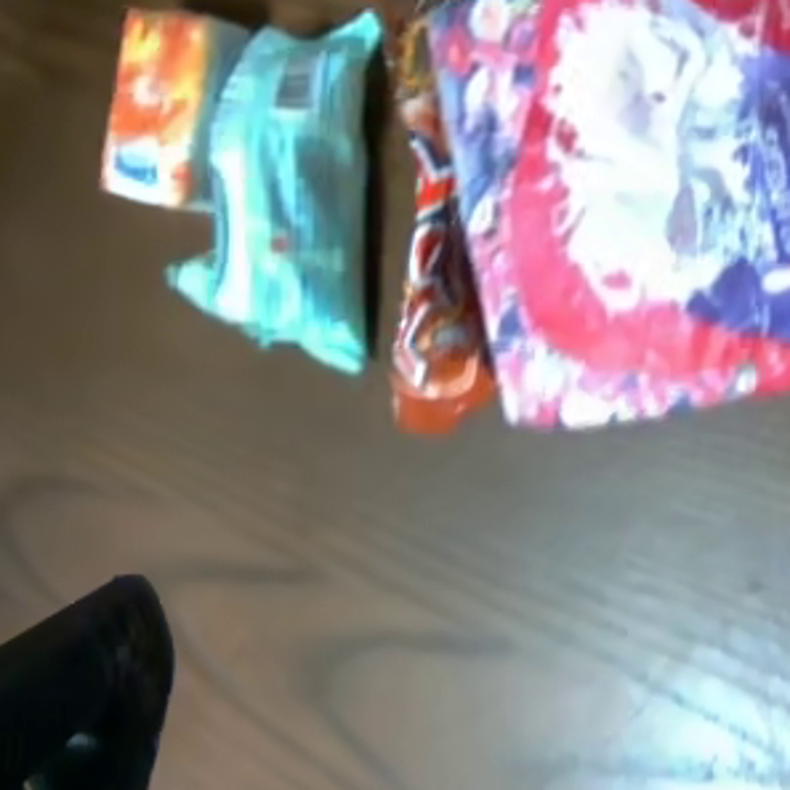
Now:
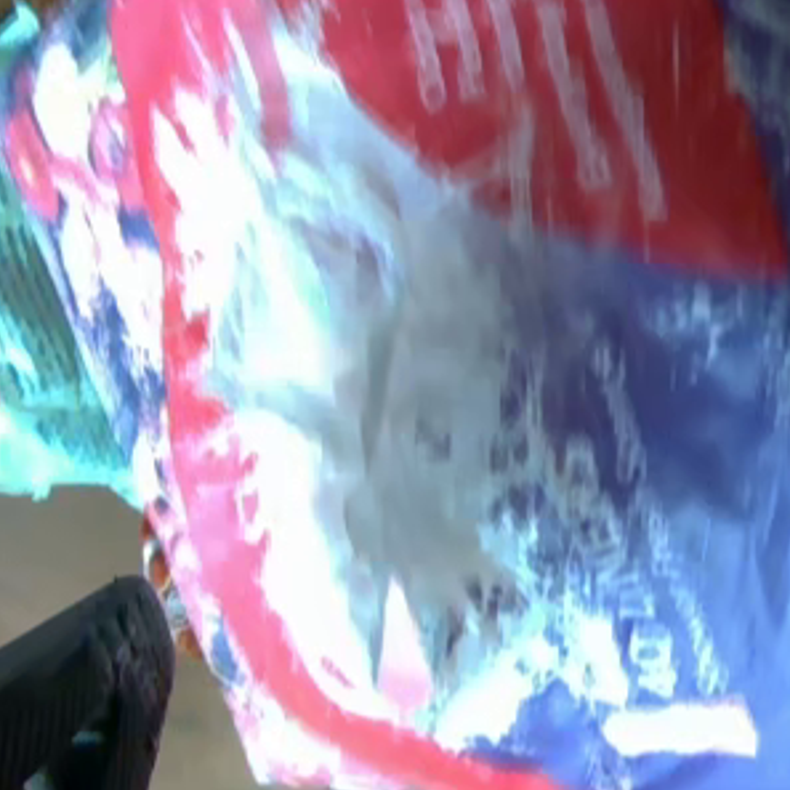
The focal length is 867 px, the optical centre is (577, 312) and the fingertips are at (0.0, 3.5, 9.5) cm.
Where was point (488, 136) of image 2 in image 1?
[746, 9]
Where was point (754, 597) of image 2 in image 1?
out of view
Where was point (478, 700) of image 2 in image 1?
[701, 272]
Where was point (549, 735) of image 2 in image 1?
[731, 291]
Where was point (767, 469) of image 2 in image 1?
out of view
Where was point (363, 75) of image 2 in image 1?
out of view
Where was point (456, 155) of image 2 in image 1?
[731, 17]
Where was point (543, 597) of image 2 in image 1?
[743, 208]
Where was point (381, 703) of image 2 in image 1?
[646, 284]
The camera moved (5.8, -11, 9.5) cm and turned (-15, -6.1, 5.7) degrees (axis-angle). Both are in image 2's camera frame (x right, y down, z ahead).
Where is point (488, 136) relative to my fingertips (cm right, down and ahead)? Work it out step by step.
In image 1: (746, 9)
Lens distortion: small
With the camera's turn undone = (746, 9) rotated by (15, 6.1, -5.7) degrees = (828, -316)
Shift in y = -316 - 136 = -452 px
Pixels from centre = -316 - 312 = -628 px
Depth = (focal length * move down - pixels from centre * move ahead) / shift = (867 * (-11) - (-628) * 9.5) / (-452) = (-9537 - (-5966)) / (-452) = -3571 / (-452) = 7.9 cm
Right of the camera = (x - centre x) * depth / focal length = (488 - 577) * 7.9 / 867 = -0.8 cm
Down from the camera = (y - centre y) * depth / focal length = (136 - 312) * 7.9 / 867 = -1.6 cm
From the fingertips = (right, down, depth) - fingertips = (-0.8, -1.6, 7.9) - (0.0, 3.5, 9.5) = (-0.8, -5.1, -1.6) cm
Is that point where the fingertips would close? no
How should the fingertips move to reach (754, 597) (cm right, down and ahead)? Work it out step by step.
In image 1: out of view, so can't triangulate
Depth by eye: about 8.2 cm
Right of the camera = (x - centre x) * depth / focal length = (754 - 577) * 8.2 / 867 = 1.7 cm
Down from the camera = (y - centre y) * depth / focal length = (597 - 312) * 8.2 / 867 = 2.7 cm
From the fingertips = (right, down, depth) - fingertips = (1.7, 2.7, 8.2) - (0.0, 3.5, 9.5) = (1.7, -0.8, -1.3) cm
Is that point where the fingertips would close? maybe
